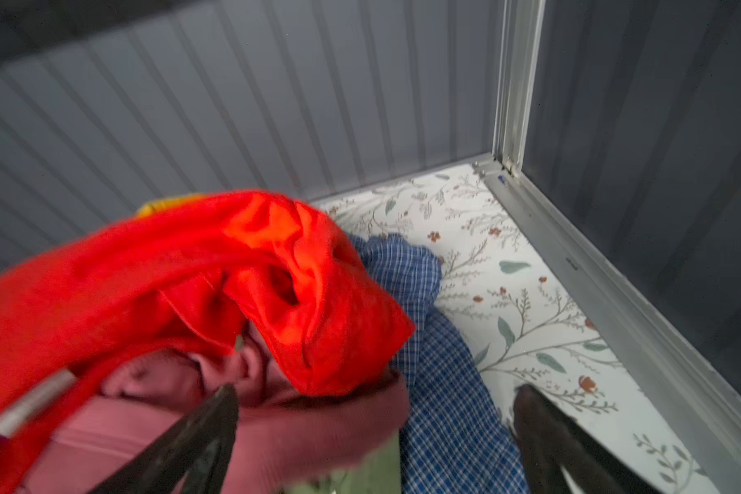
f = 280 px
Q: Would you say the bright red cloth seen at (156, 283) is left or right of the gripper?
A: left
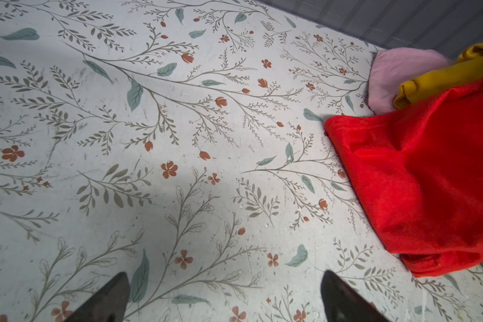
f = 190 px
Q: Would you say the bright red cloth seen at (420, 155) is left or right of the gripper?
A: right
